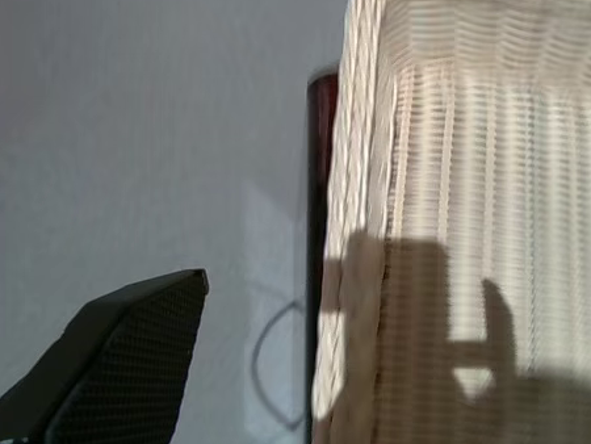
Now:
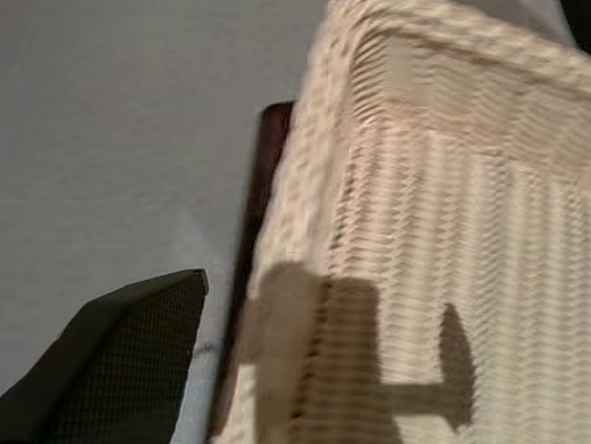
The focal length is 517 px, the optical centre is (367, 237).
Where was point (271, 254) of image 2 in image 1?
[336, 213]
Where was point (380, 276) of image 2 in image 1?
[433, 215]
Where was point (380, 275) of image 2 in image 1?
[433, 214]
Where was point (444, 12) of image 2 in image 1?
out of view
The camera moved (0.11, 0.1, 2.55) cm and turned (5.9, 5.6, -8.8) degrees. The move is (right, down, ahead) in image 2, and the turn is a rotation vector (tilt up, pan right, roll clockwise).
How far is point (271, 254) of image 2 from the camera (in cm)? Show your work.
Match in image 1: (336, 213)
Lens distortion: small
Without the rotation = (336, 213) rotated by (-5.9, -5.6, 8.8) degrees = (285, 258)
Disparity in x = 285 - 271 = 14 px
Pixels from centre = 285 - 367 = -82 px
Depth = (focal length · move right - pixels from centre · move ahead) / disparity = (517 · 0.11 - (-82) · 2.55) / 14 = (56.87 - (-209.1)) / 14 = 265.97 / 14 = 19.0 cm
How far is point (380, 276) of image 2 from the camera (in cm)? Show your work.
Match in image 1: (433, 215)
Lens distortion: small
Without the rotation = (433, 215) rotated by (-5.9, -5.6, 8.8) degrees = (381, 275)
Disparity in x = 381 - 380 = 1 px, too small to triangulate
Estimated depth ≈ 23.8 cm
